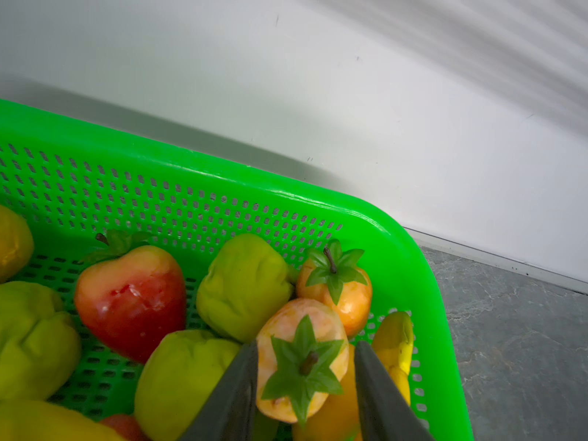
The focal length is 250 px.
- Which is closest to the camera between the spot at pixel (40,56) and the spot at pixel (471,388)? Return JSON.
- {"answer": "spot at pixel (40,56)"}
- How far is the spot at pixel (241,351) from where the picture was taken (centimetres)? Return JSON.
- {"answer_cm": 8.6}
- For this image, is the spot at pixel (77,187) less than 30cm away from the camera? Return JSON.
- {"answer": true}
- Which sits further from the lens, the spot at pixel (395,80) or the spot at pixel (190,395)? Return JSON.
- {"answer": "spot at pixel (395,80)"}
